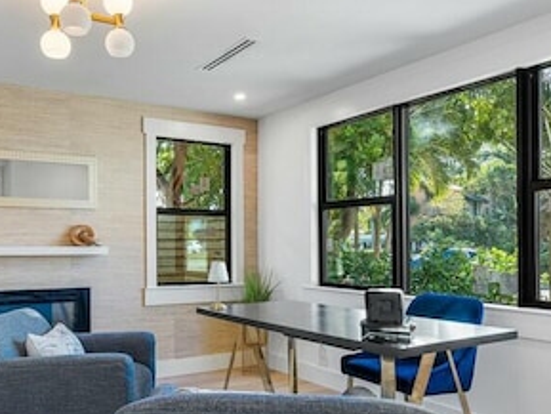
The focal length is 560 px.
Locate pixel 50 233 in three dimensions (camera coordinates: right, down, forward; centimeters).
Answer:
(-179, 21, 425)

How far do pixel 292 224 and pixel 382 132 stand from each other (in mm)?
1149

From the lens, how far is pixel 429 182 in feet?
13.3

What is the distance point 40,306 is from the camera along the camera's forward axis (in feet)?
13.5

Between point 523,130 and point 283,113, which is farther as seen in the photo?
point 283,113

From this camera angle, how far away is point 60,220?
4.30m

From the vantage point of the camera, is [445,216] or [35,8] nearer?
[35,8]

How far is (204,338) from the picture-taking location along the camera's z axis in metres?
4.98

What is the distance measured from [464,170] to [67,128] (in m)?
2.93

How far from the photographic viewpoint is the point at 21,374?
8.02 ft

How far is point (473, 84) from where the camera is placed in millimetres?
3750

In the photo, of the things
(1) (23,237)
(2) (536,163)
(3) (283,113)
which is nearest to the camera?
(2) (536,163)

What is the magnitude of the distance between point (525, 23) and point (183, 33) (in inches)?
75.3

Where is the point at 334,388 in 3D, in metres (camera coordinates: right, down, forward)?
(0.46, 1.48, 4.51)

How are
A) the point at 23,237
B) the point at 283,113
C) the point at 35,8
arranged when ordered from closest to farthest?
the point at 35,8 < the point at 23,237 < the point at 283,113

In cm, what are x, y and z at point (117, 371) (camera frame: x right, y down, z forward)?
(-76, 78, 252)

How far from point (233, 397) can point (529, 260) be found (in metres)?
2.60

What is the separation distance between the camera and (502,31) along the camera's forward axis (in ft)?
11.7

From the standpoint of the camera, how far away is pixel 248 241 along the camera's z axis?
5413mm

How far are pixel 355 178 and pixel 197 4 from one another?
2103mm

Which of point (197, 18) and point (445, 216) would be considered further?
point (445, 216)

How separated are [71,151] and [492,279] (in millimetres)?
3177

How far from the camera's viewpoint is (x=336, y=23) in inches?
133
